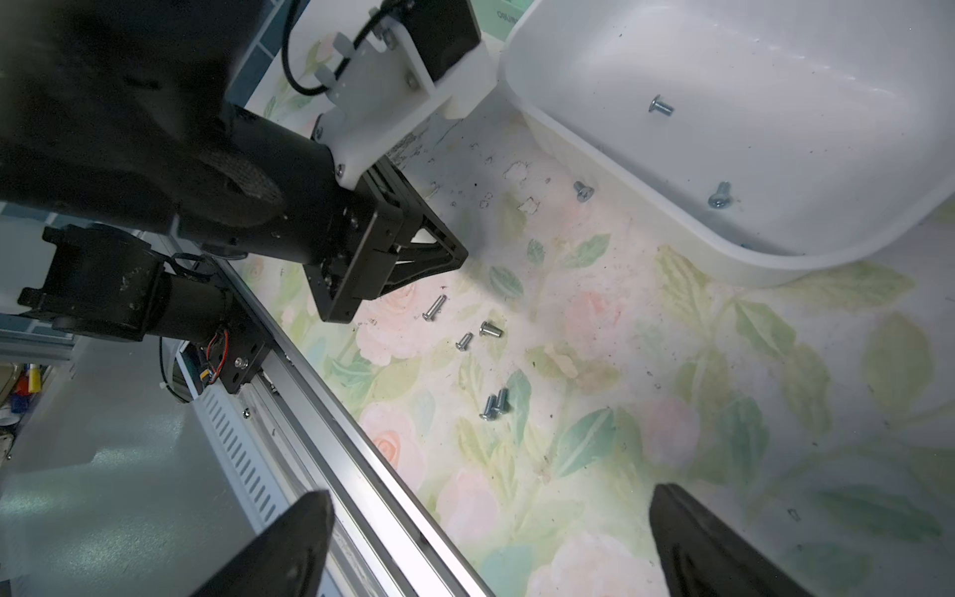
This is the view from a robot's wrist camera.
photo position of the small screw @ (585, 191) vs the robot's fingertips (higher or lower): higher
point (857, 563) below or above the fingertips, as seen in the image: below
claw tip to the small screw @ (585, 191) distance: 22.8cm
